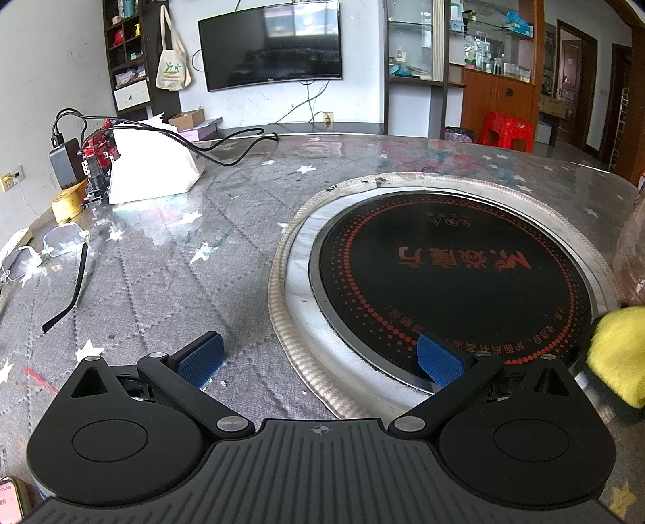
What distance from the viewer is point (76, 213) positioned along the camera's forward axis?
0.316 m

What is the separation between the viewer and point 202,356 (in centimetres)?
10.4

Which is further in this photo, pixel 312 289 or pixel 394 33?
pixel 394 33

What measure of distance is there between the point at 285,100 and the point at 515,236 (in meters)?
2.212

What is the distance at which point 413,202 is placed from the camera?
0.288 metres

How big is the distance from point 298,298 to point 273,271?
0.030 metres

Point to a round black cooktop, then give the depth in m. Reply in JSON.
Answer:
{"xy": [451, 282], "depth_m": 0.196}

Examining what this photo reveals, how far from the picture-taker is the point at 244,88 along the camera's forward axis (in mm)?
1971

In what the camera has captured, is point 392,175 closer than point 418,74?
Yes

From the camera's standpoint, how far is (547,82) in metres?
2.866

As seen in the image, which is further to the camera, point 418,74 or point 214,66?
point 214,66

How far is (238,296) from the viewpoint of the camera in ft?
0.620

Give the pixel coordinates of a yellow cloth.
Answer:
(618, 355)

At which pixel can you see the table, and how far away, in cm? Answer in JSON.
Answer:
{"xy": [169, 273], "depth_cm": 21.0}

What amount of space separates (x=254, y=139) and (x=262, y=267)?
14.07 inches

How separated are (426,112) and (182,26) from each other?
200.7cm

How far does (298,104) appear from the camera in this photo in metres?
2.045

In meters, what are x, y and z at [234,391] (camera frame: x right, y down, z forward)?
(-0.042, 0.063, 0.135)

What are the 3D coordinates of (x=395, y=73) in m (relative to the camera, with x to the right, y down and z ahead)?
(0.481, -1.229, 1.606)

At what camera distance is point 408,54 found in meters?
1.469
